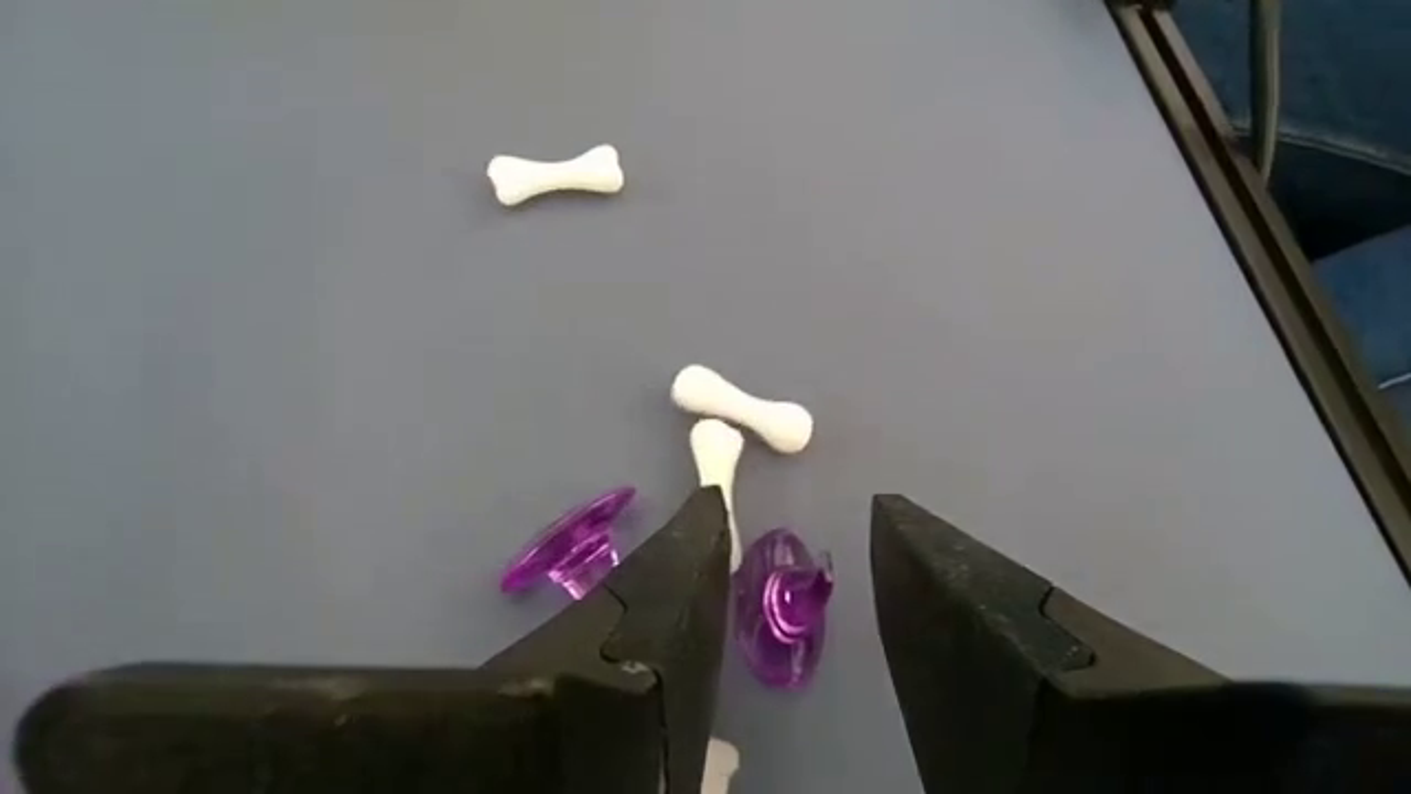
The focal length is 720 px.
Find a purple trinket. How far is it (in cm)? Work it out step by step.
Position in the image: (781, 605)
Opposite edges: (783, 530), (783, 689)
Apparent size = 689 - 530 = 159 px
Real size ≈ 2.4 cm
Depth = focal length · real size / apparent size = 720 · 2.4 / 159 = 10.9 cm
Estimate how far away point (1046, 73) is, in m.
0.187
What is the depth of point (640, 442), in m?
0.121
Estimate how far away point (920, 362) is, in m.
0.140
